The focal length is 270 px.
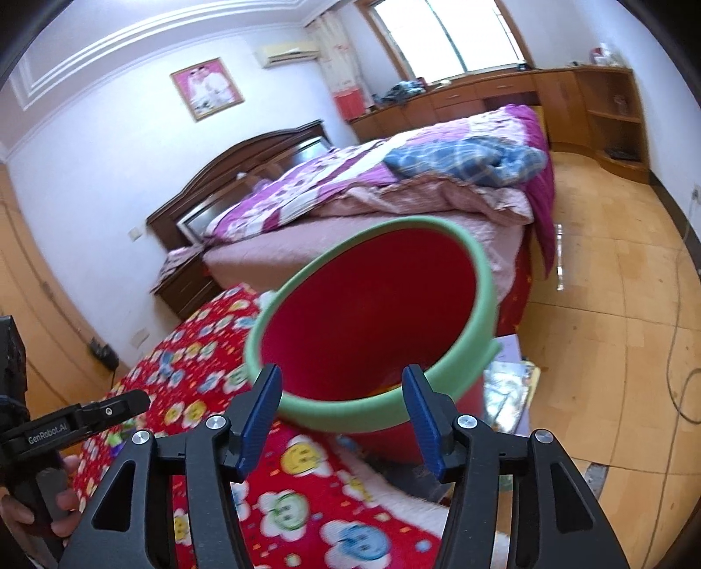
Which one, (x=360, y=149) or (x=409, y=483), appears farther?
(x=360, y=149)

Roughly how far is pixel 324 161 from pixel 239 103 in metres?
1.14

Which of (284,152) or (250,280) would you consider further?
(284,152)

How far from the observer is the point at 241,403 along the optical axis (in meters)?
0.09

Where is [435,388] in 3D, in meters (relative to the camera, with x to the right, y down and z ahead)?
(0.057, 0.056, 0.156)

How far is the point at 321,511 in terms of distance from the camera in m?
0.12

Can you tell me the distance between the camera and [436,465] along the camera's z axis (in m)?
0.06

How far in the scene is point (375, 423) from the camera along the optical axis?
16.2 centimetres

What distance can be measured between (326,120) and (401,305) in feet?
10.43

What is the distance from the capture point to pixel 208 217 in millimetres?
1916

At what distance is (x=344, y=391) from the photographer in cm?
39.1

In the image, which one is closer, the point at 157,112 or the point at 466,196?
the point at 466,196

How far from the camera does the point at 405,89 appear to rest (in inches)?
86.61

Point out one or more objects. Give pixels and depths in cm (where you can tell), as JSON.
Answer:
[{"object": "wooden floor", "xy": [614, 306]}, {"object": "framed portrait", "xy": [207, 88], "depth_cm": 172.3}]

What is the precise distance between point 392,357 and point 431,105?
2864 millimetres

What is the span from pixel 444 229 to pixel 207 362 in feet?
1.10

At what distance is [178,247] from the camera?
73.48 inches

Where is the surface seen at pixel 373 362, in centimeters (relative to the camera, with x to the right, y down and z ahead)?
(4.4, 10.0, 41.9)
